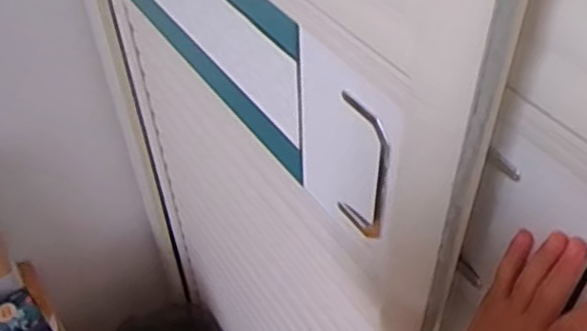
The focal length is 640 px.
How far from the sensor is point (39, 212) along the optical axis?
3.684 ft

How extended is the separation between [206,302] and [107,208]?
1.102 ft

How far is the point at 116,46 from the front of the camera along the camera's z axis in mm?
967

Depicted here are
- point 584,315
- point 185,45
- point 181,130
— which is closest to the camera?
point 584,315

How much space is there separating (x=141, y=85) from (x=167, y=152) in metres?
0.141

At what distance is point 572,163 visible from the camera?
37.3 cm

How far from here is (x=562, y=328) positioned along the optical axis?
41.5 centimetres

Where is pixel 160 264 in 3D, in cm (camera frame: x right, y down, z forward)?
(-28.5, 21.2, 134.1)

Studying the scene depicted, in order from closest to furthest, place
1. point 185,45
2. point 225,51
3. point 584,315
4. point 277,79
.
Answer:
point 584,315
point 277,79
point 225,51
point 185,45

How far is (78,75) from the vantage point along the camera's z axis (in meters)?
1.014

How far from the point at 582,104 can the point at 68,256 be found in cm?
107.4

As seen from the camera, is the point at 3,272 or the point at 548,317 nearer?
the point at 548,317

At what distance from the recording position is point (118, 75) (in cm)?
101.6

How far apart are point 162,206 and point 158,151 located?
16.3cm

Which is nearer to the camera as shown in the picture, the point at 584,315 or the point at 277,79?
the point at 584,315

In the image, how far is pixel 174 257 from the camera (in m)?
1.345

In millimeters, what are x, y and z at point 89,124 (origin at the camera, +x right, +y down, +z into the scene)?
(-353, -72, 1082)

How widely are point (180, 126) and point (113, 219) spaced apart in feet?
0.944

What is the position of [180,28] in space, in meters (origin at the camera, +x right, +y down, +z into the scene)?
(-0.134, -0.162, 0.746)

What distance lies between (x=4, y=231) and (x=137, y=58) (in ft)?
1.335

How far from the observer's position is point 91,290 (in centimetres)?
129.4

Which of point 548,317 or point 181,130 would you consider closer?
point 548,317

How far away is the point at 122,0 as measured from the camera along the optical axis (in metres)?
0.898
